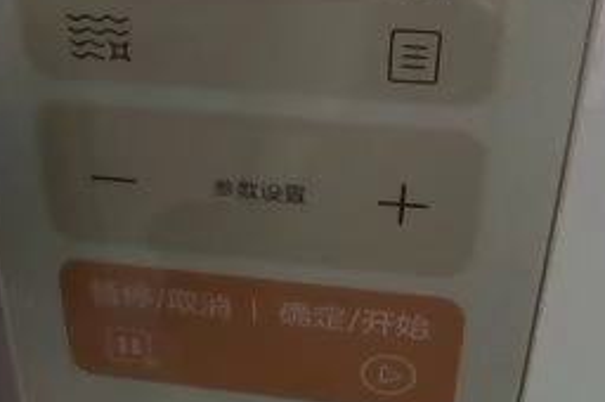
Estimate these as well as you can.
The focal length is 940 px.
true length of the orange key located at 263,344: 5.8 centimeters
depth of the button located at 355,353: 13.4 centimeters
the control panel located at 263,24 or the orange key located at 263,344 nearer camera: the control panel
